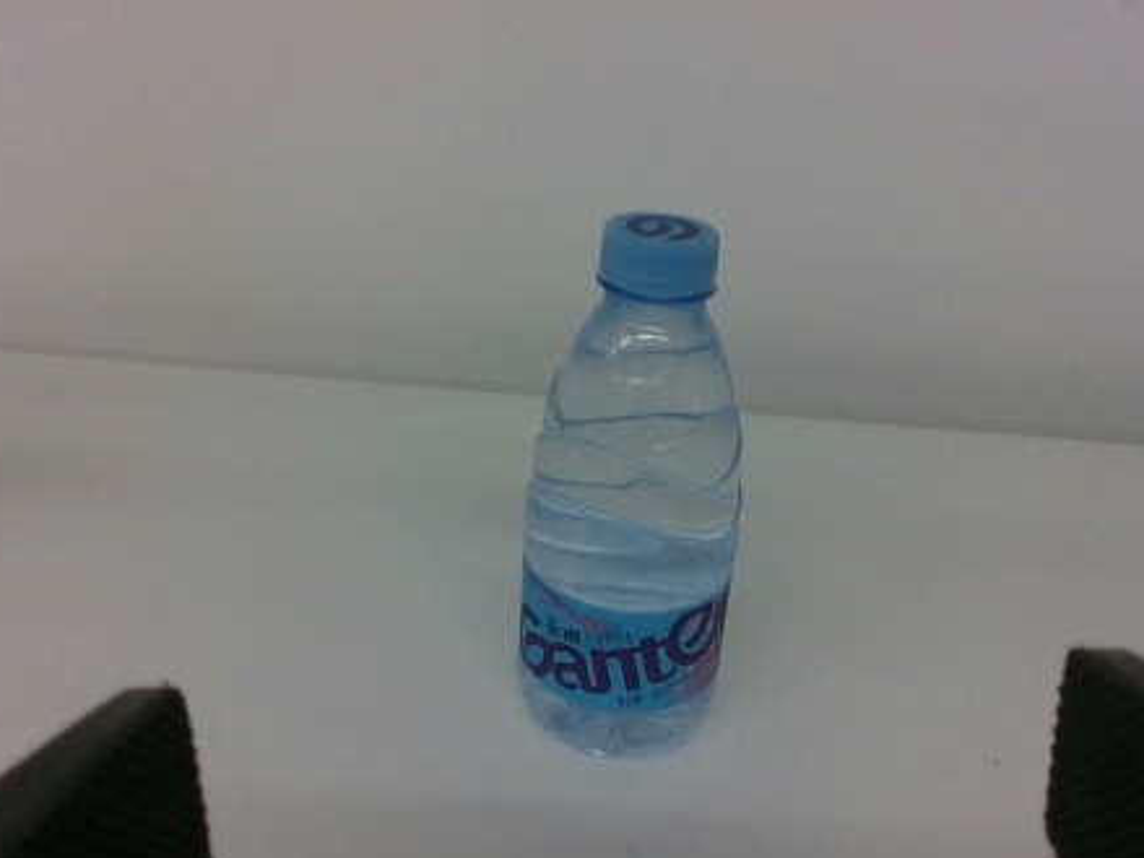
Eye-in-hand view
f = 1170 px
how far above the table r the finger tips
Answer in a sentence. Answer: The drop is 18.1 cm.
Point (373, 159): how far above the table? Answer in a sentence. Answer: Its height is 10.6 cm.
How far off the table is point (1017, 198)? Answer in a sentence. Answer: Its height is 11.7 cm.
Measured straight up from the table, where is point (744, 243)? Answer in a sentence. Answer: Its height is 8.1 cm.
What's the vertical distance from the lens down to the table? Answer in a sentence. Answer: It's 26.6 cm up.
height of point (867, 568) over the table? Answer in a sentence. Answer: It's 0.0 cm up.
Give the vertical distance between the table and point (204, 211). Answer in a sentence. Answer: It's 7.1 cm up.
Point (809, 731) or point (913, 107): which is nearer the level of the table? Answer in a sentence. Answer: Point (809, 731) is lower.
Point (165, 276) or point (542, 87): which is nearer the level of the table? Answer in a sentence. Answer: Point (165, 276) is lower.
